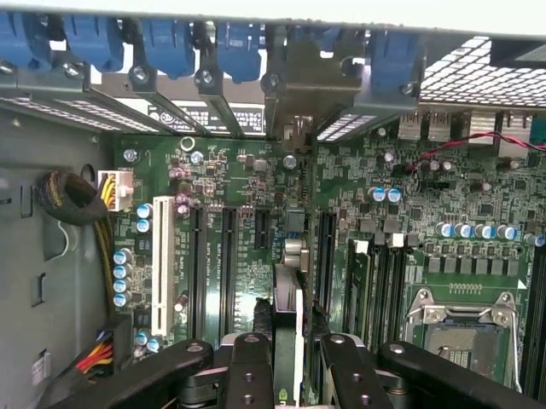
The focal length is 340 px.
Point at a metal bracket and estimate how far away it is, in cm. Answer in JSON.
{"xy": [312, 86], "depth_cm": 10.2}
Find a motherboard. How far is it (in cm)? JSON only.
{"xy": [221, 183], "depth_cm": 21.3}
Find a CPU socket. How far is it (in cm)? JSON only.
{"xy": [461, 319], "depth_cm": 22.1}
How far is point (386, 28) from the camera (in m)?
0.063
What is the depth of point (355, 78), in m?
0.098
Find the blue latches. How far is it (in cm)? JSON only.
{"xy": [161, 43], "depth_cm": 8.7}
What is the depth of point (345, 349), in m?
0.100
